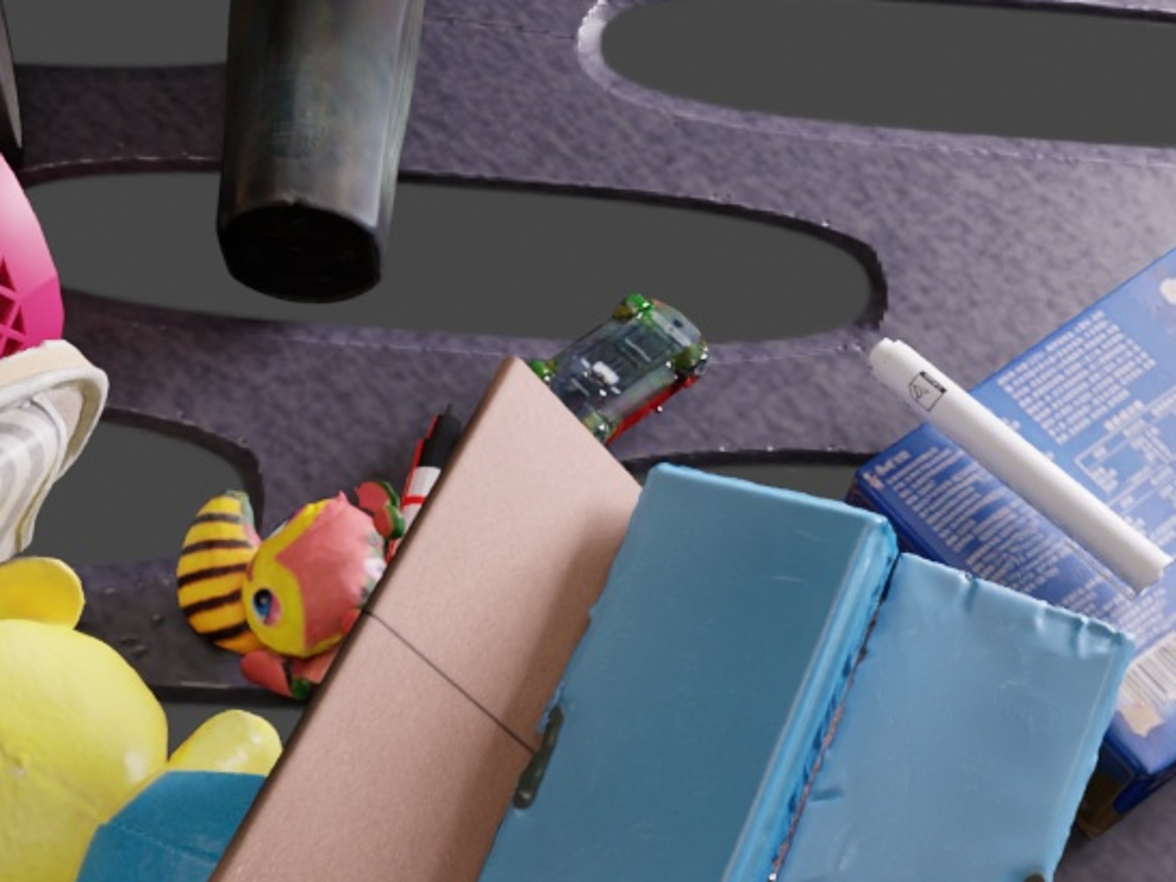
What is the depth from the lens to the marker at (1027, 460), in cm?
70.7
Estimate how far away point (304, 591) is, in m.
0.70
